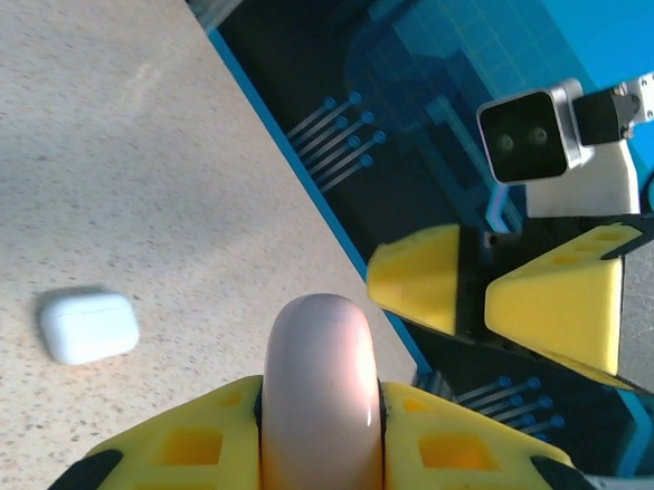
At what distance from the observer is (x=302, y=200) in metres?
0.658

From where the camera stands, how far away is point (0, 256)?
0.877 feet

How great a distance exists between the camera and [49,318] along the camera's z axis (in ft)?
0.847

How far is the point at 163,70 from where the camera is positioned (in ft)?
1.735

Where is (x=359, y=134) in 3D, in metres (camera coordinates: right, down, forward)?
(0.052, -0.179, 0.706)

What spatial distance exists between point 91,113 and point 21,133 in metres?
0.080

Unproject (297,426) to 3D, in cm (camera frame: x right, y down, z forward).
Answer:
(-0.4, 2.7, 6.4)

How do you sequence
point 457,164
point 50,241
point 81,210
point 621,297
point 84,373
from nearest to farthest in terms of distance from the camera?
point 621,297 < point 84,373 < point 50,241 < point 81,210 < point 457,164

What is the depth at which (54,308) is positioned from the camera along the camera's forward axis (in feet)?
0.858

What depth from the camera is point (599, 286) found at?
12.9 centimetres

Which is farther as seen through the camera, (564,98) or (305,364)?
(564,98)

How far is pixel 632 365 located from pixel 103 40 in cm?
53.5

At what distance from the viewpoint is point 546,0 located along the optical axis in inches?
22.66

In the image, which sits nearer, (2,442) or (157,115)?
(2,442)

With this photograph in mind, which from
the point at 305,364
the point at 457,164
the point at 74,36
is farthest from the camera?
the point at 457,164

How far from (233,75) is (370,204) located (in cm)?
31.7

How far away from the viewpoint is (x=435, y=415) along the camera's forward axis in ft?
0.237

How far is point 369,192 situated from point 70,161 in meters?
0.466

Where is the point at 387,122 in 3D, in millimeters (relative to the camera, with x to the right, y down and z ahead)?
(95, -193, 686)

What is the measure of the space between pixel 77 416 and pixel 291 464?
25.3cm

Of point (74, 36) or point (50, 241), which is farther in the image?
point (74, 36)

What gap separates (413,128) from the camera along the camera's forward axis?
0.674 metres

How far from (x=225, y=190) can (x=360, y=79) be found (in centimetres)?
31.7
